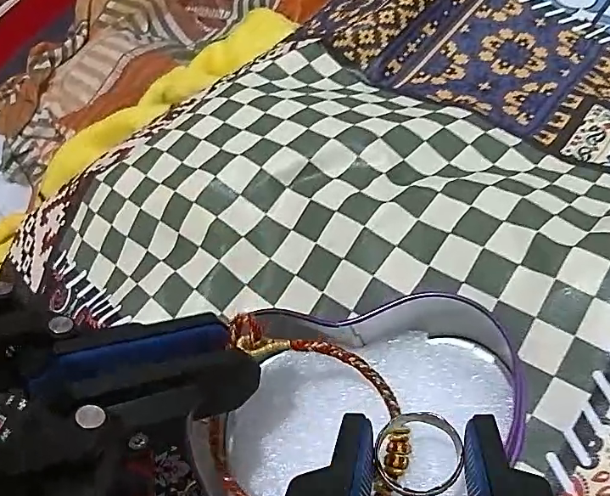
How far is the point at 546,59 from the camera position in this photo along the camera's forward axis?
0.928 ft

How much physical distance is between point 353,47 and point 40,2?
0.95m

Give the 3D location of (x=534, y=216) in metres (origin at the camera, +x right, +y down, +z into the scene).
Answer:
(0.084, -0.013, 0.181)

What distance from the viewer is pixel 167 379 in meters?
0.12

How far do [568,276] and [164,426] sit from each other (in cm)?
13.3

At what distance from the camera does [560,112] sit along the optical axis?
252mm

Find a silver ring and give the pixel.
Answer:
[449, 443]

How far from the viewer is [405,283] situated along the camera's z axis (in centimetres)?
18.7

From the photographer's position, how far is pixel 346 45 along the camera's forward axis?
0.973 ft

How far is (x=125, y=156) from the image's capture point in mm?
277

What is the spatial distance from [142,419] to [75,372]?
0.077ft

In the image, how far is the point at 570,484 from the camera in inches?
5.08

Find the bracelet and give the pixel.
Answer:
[381,384]

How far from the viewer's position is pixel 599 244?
162 millimetres

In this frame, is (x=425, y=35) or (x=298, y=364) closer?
(x=298, y=364)

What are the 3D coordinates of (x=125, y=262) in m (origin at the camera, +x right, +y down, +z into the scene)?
(-0.086, 0.005, 0.241)

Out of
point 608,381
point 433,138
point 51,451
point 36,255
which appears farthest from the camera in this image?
point 36,255

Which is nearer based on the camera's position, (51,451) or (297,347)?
(51,451)
